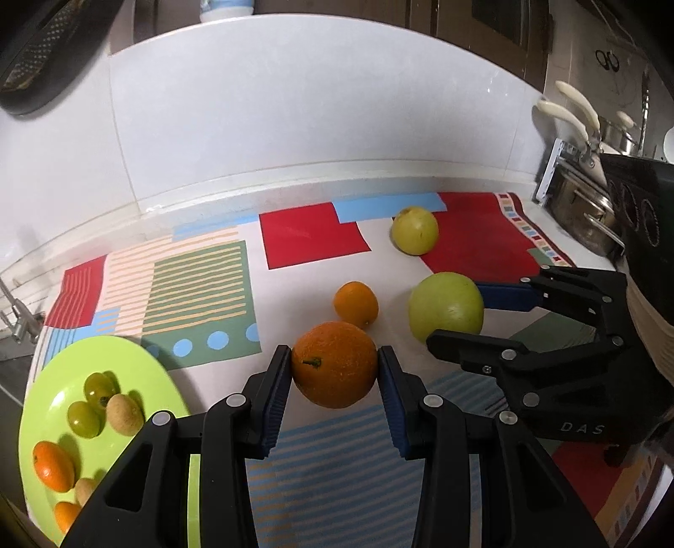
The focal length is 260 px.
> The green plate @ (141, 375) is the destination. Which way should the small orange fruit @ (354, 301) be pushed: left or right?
Left.
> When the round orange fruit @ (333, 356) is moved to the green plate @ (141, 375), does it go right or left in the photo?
Left.
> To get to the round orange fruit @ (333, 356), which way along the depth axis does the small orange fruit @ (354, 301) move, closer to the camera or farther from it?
Closer.
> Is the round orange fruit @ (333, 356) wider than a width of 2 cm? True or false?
True.
